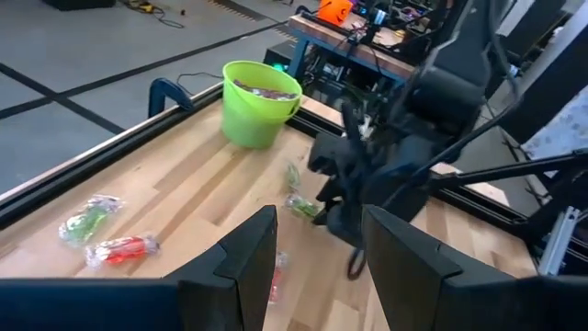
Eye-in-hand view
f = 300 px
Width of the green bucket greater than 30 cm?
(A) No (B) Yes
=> A
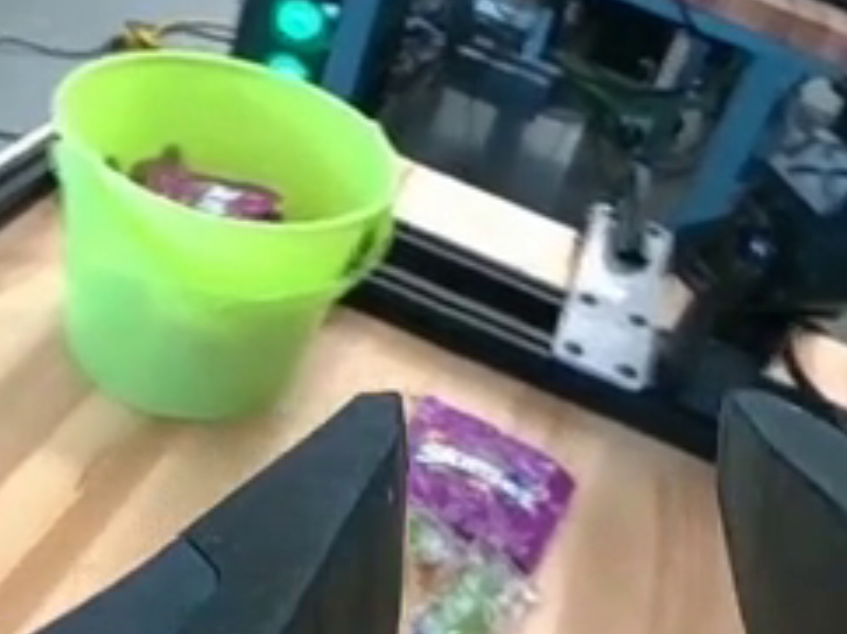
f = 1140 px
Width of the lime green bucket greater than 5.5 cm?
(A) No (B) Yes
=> B
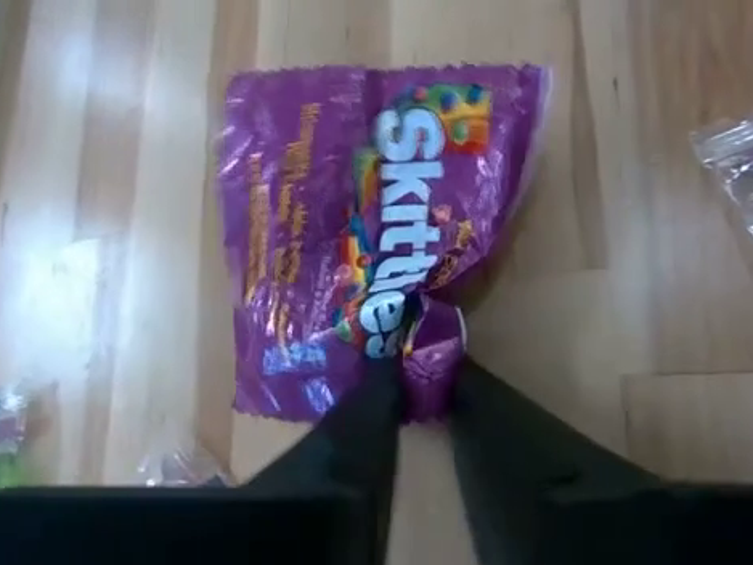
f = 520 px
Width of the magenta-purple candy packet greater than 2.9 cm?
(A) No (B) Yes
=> B
